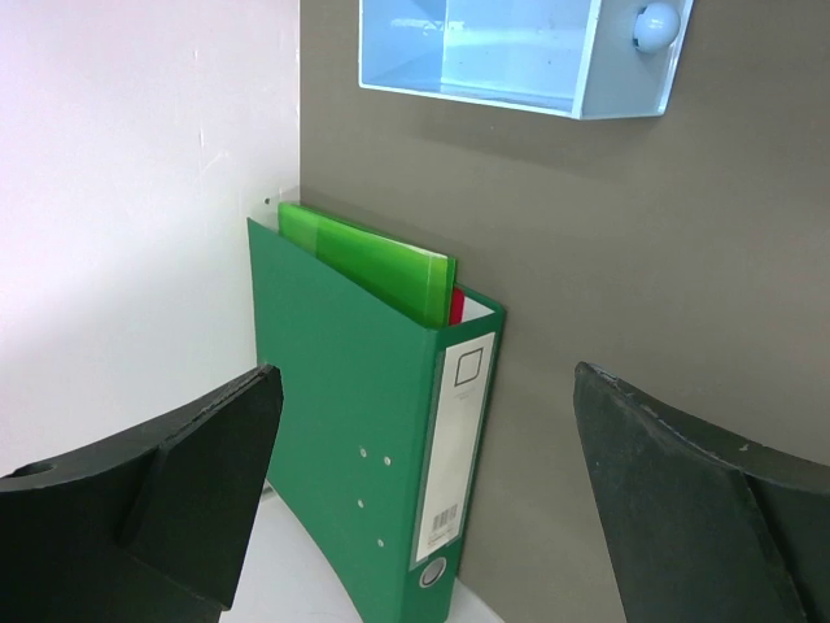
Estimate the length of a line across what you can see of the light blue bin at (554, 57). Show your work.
Physical span ≈ 18.1 cm
Edges: (361, 59), (677, 59)
Span in pixels = 677 - 361 = 316 px
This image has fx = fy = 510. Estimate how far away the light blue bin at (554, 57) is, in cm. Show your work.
Depth = focal length · physical span / span in pixels = 510 · 18.1 / 316 = 29.2 cm
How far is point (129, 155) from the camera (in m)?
0.428
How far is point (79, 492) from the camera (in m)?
0.066
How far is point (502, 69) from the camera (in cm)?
31.8
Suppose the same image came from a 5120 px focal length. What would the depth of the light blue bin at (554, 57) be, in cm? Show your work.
Depth = focal length · physical span / span in pixels = 5120 · 18.1 / 316 = 293.3 cm
